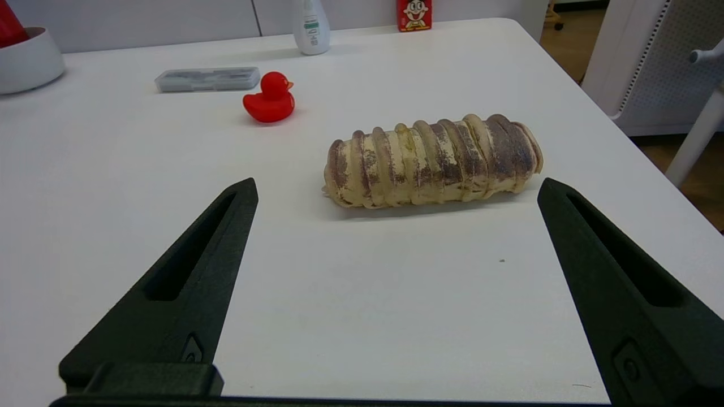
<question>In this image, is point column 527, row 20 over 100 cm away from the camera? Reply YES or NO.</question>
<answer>NO</answer>
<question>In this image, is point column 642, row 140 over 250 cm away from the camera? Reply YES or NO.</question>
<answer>NO</answer>
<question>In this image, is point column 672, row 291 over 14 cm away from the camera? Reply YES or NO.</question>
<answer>NO</answer>
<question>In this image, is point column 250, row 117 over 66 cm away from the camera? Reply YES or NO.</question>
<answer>NO</answer>
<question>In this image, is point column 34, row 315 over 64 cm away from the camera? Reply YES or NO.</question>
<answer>NO</answer>
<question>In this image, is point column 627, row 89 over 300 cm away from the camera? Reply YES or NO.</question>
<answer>NO</answer>
